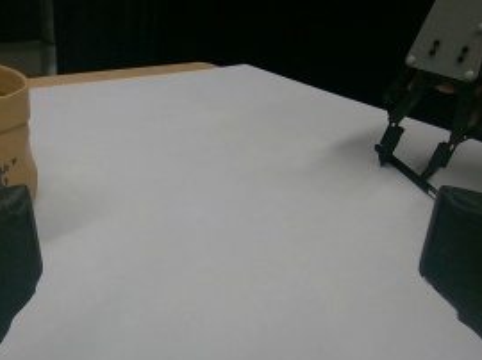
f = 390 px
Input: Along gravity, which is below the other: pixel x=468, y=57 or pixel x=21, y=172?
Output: pixel x=21, y=172
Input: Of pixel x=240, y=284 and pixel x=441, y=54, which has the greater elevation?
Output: pixel x=441, y=54
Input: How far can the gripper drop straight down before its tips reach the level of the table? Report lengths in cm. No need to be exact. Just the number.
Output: 9
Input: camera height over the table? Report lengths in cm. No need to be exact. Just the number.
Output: 15
